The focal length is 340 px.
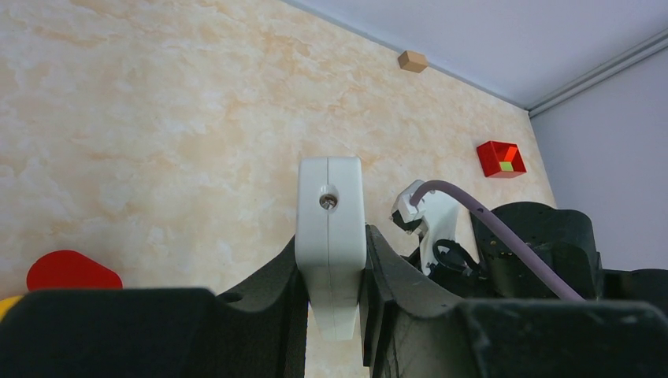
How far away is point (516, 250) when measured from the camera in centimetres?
19.3

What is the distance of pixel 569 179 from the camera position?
80.9 cm

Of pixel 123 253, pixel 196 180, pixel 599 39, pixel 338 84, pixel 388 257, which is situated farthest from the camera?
pixel 599 39

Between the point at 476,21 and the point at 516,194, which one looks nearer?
the point at 476,21

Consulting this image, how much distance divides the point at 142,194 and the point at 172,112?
4.00 inches

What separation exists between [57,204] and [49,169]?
3.3cm

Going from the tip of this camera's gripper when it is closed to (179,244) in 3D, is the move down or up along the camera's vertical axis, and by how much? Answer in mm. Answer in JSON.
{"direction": "down", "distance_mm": 35}

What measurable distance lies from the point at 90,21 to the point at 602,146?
0.954m

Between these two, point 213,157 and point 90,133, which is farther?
point 213,157

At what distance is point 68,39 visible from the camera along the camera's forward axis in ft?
1.122

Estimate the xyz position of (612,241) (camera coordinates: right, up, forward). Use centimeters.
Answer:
(58.2, -11.2, 71.7)

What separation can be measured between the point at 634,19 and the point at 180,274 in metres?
0.885

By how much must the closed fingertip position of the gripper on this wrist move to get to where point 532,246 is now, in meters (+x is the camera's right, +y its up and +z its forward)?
(0.125, -0.018, 0.071)

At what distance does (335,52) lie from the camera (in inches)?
21.74

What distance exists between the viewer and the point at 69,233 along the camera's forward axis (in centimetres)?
28.9

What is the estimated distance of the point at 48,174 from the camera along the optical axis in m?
0.295

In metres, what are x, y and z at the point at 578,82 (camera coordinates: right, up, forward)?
(0.571, 0.255, 0.805)

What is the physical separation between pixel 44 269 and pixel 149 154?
138 millimetres

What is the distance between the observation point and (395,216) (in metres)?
0.313

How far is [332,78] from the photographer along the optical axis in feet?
1.733

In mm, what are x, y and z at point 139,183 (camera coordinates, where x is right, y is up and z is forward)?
(-197, 6, 331)

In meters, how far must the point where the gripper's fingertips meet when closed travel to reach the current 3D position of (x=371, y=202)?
0.334

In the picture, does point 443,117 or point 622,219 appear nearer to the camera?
point 443,117

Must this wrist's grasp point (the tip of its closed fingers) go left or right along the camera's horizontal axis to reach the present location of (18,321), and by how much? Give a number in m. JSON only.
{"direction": "left", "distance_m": 0.030}

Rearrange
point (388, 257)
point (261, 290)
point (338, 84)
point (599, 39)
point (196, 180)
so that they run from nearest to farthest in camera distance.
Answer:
point (261, 290) < point (388, 257) < point (196, 180) < point (338, 84) < point (599, 39)

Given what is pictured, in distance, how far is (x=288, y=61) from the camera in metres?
0.492

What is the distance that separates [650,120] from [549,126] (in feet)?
0.667
